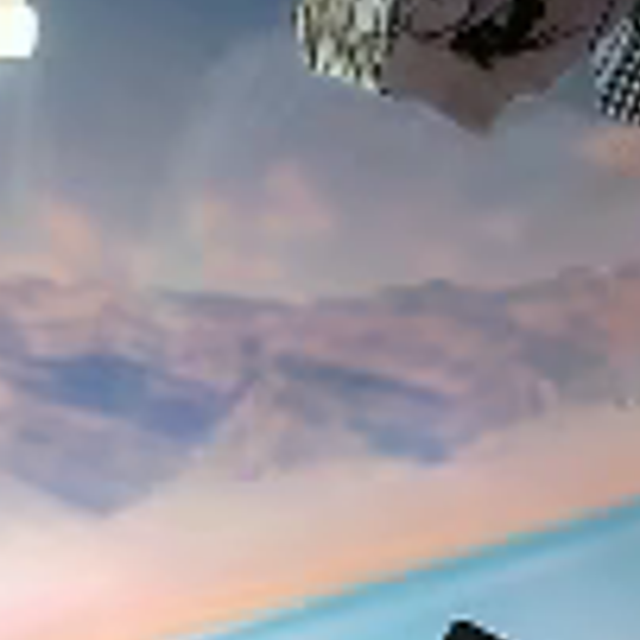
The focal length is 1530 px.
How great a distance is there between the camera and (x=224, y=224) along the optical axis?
2.595 ft

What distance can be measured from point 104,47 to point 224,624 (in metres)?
0.375

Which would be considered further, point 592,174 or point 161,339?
point 592,174

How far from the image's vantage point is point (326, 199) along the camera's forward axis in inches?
33.43

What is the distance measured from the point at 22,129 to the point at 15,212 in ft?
0.208

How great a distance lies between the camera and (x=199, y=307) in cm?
73.4

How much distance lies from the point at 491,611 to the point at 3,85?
1.176 ft

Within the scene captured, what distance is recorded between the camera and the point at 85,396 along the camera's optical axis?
25.82 inches

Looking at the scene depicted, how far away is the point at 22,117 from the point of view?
769 mm

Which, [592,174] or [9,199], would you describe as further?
[592,174]

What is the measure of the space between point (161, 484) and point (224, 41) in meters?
0.364

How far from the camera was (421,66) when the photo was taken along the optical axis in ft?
3.117

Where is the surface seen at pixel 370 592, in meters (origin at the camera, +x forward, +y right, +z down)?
(0.659, 0.022, 0.118)

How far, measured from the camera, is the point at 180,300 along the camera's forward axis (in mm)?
730

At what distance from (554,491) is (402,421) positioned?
0.086 meters

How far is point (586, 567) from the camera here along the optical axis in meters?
0.738

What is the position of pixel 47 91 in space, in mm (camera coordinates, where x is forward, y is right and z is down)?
(794, -142, -120)

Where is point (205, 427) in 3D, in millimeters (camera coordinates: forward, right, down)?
(679, -51, 48)

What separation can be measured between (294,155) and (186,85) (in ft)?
0.237

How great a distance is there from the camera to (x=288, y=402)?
71.8 cm
